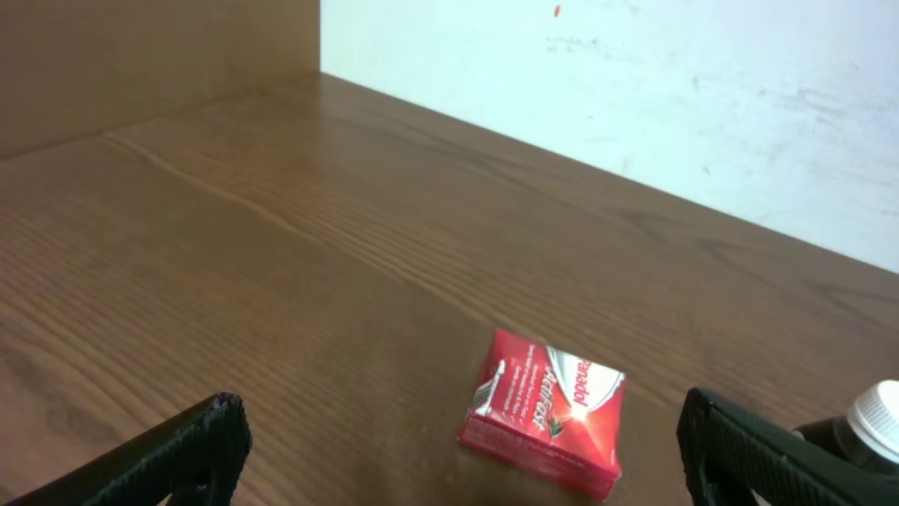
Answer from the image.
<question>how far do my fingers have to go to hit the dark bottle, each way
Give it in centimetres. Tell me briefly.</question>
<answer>Move 17.4 centimeters right, 8.3 centimeters down and 7.0 centimeters forward.</answer>
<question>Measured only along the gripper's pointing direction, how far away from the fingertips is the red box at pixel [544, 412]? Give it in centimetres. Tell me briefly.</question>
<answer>About 11.5 centimeters.</answer>
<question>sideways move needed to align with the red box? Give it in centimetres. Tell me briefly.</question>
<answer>Close to 5.0 centimeters right.</answer>
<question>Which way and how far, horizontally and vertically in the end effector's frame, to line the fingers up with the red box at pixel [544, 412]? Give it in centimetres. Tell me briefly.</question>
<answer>Go 5.0 centimeters right and 11.5 centimeters down.</answer>
